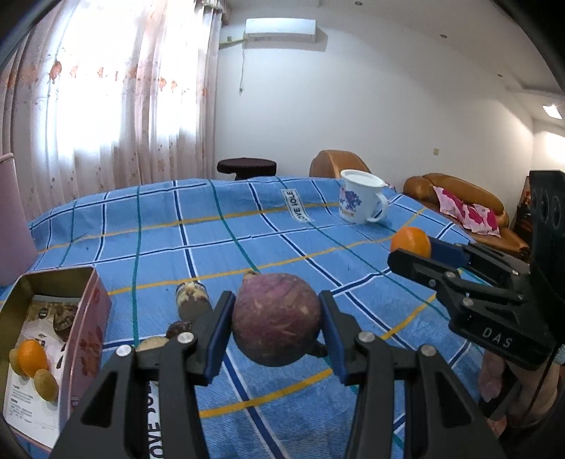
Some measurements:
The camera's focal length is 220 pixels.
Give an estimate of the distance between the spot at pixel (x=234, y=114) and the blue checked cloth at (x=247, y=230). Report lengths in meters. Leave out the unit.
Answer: 2.39
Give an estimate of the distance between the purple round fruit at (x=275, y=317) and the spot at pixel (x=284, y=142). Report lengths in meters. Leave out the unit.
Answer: 2.53
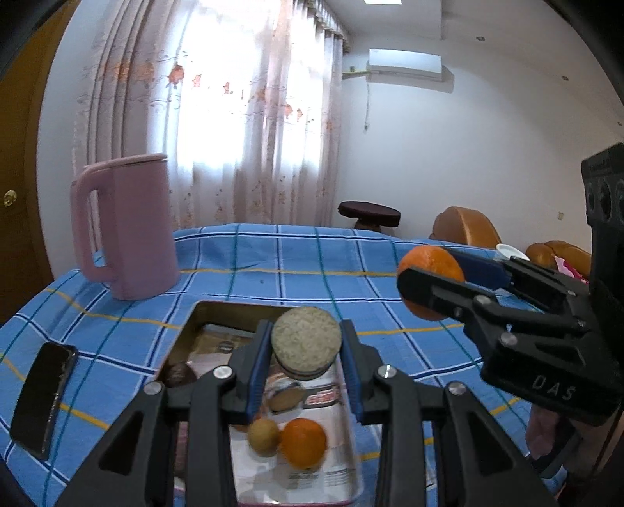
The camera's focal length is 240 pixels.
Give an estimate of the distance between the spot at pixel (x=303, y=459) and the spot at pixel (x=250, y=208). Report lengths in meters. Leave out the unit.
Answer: 1.42
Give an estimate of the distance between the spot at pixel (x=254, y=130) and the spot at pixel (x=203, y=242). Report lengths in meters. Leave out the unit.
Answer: 1.09
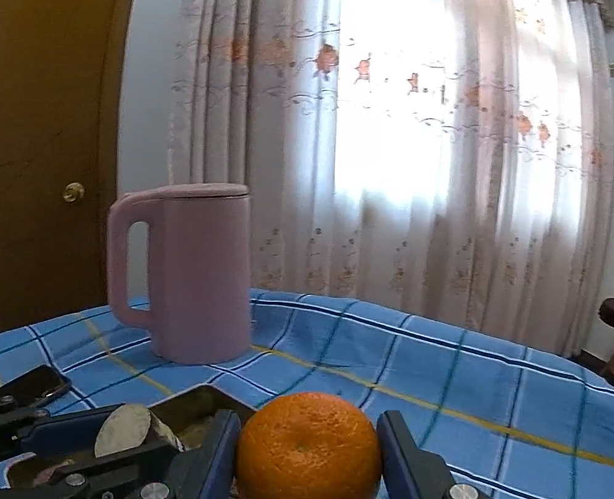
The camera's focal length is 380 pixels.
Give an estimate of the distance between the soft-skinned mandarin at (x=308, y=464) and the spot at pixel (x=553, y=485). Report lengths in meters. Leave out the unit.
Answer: 0.29
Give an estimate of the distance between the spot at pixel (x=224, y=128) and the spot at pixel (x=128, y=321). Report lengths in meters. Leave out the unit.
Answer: 0.70
